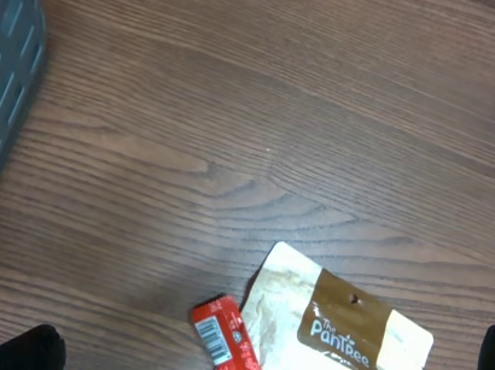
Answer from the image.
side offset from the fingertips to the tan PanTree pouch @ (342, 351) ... right 6 cm
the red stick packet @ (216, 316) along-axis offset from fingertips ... 15 cm
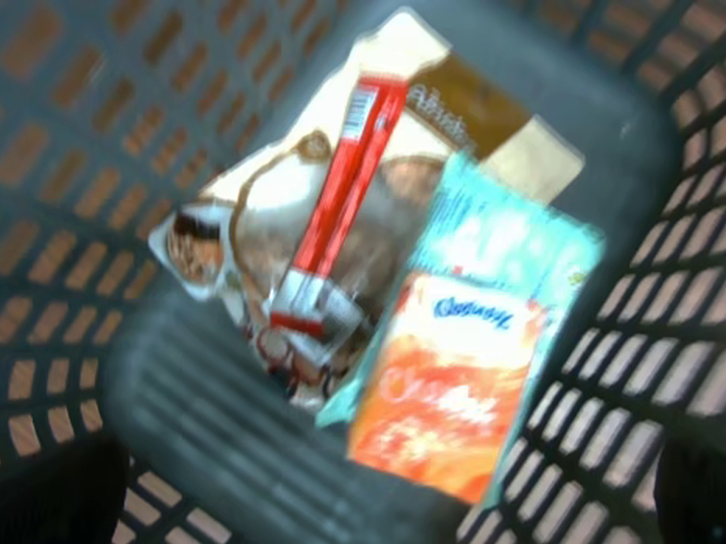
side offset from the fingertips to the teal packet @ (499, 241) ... right 5 cm
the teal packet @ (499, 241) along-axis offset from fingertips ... 12 cm
